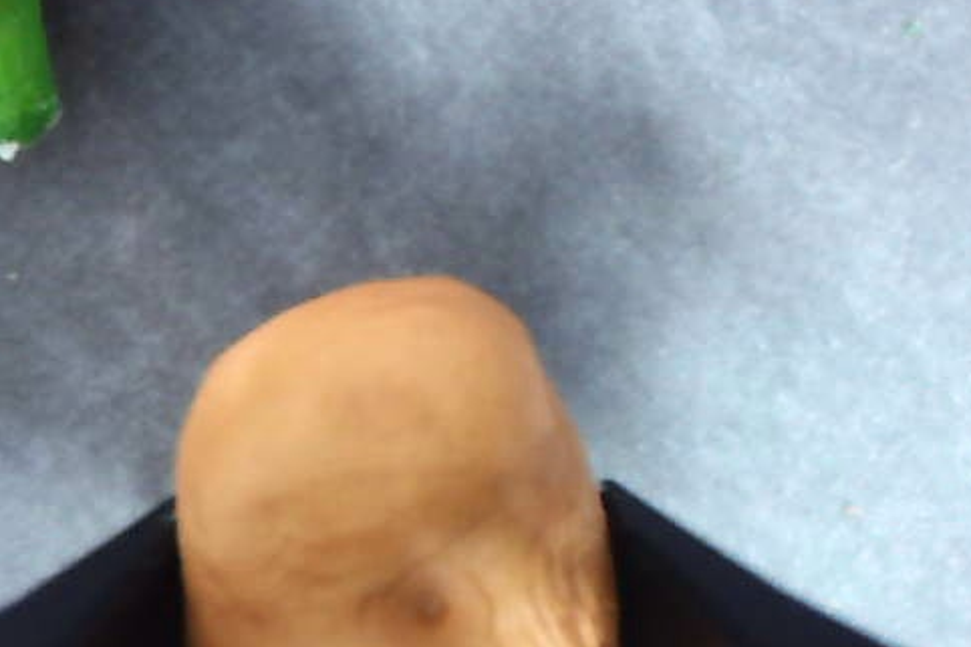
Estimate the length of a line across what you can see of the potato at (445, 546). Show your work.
True span ≈ 4.8 cm
Opposite edges: (182, 556), (604, 541)
Span in pixels = √((604 - 182)² + (556 - 541)²) = 422 px
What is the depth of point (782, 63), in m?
0.143
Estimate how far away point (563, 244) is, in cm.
14.6
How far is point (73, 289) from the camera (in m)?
0.142
